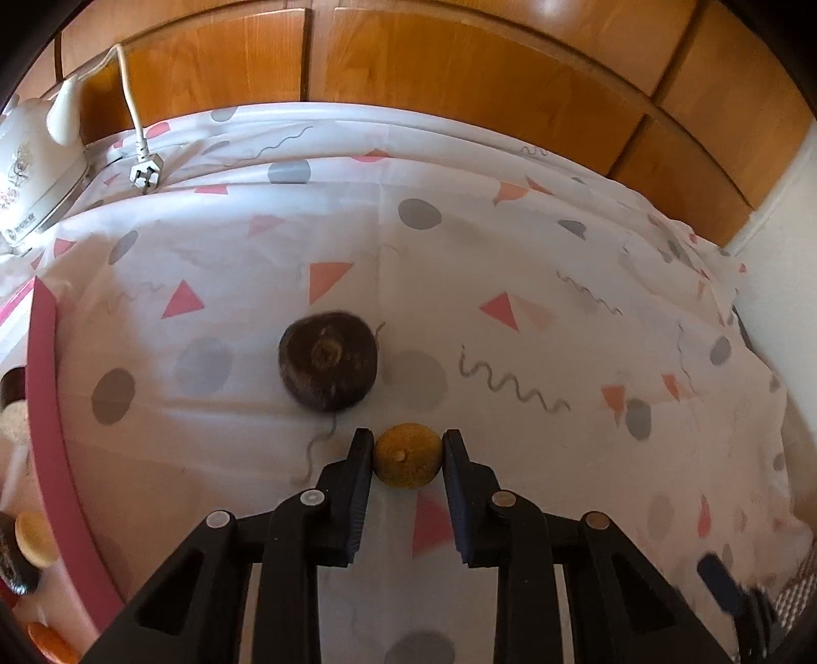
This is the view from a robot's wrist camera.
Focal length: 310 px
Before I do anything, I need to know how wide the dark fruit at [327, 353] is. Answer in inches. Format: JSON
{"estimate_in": 1.6}
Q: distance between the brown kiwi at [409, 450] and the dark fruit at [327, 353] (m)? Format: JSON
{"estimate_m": 0.048}
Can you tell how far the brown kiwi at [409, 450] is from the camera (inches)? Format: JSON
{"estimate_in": 4.2}
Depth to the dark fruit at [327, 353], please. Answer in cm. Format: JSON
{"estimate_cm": 11.8}
